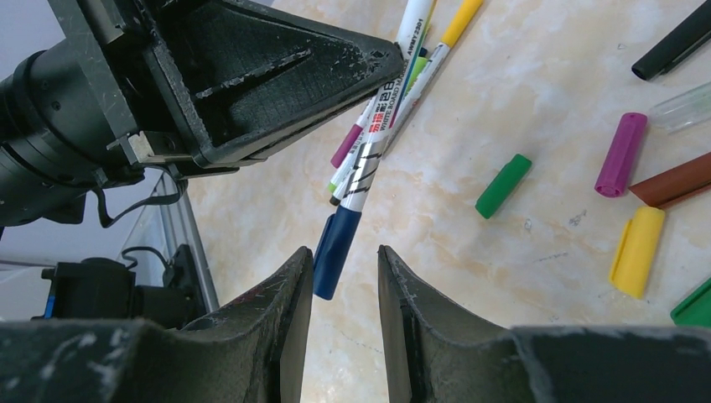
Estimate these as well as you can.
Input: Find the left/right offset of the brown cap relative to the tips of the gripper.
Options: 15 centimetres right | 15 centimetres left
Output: 15 centimetres right
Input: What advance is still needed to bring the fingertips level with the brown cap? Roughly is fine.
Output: 3 centimetres
